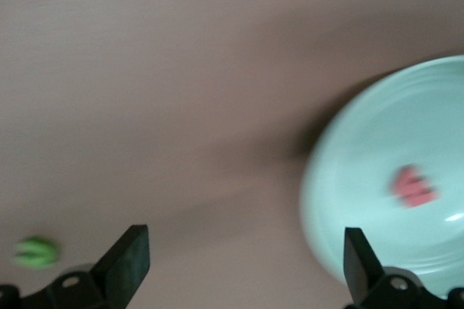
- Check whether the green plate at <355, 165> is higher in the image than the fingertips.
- Yes
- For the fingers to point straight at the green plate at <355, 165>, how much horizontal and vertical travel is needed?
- Right by 74 millimeters and up by 12 millimeters
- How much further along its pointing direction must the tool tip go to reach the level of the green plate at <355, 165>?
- 85 millimeters
